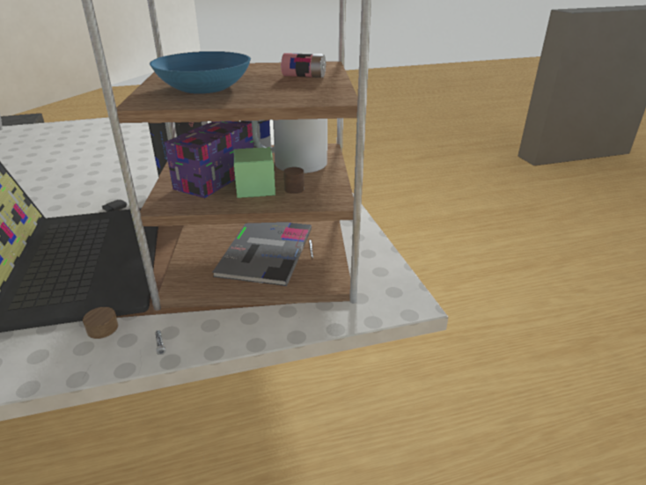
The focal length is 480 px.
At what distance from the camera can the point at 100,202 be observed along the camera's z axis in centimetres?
104.1

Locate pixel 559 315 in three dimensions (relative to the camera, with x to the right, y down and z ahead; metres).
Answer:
(0.889, 0.275, 1.827)

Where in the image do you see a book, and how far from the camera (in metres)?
(264, 253), 0.827 metres

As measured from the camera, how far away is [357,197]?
653 mm

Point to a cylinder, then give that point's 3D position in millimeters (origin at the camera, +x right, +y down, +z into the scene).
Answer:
(100, 322), at (-316, 114, 676)

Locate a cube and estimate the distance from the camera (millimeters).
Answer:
(254, 172), 684 millimeters

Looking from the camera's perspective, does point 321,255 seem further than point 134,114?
Yes

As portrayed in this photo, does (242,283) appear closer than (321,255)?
Yes

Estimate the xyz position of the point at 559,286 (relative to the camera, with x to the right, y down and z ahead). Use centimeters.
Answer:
(96.4, 17.9, 198.0)

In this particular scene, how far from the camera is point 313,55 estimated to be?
0.699 meters

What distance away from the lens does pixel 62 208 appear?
102.0cm

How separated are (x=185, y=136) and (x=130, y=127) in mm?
887

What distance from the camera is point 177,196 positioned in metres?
0.706

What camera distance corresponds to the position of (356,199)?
2.150 ft

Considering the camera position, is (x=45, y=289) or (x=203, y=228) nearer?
(x=45, y=289)

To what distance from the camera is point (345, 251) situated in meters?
0.850

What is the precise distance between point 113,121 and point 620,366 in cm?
170.6

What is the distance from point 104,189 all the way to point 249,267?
517mm

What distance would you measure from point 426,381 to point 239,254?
3.178 ft

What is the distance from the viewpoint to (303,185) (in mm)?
717
